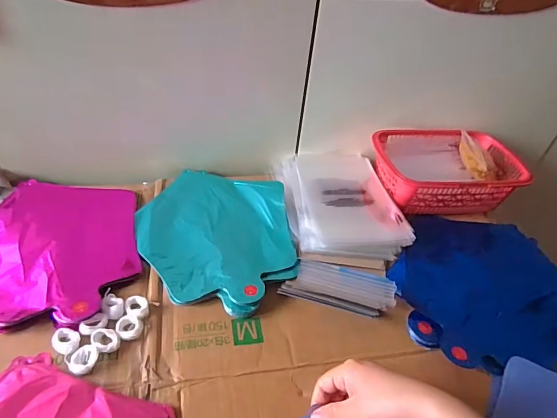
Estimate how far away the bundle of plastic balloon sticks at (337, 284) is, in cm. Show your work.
Endpoints: (288, 281), (393, 307)
Real size ≈ 13.0 cm
Size in pixels = sqrt((393 - 288)^2 + (307 - 281)^2) = 108 px
Focal length ≈ 400 px
Depth = focal length * real size / size in pixels = 400 * 13.0 / 108 = 48.1 cm
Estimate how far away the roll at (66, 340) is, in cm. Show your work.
Endpoints: (51, 340), (81, 340)
Real size ≈ 3.2 cm
Size in pixels = 81 - 51 = 30 px
Depth = focal length * real size / size in pixels = 400 * 3.2 / 30 = 42.7 cm
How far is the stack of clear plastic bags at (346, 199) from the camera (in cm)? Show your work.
Endpoints: (289, 222), (409, 223)
Real size ≈ 17.7 cm
Size in pixels = sqrt((409 - 289)^2 + (223 - 222)^2) = 120 px
Depth = focal length * real size / size in pixels = 400 * 17.7 / 120 = 59.0 cm
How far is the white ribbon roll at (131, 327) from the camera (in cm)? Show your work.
Endpoints: (114, 327), (143, 327)
Real size ≈ 3.1 cm
Size in pixels = 143 - 114 = 29 px
Depth = focal length * real size / size in pixels = 400 * 3.1 / 29 = 42.8 cm
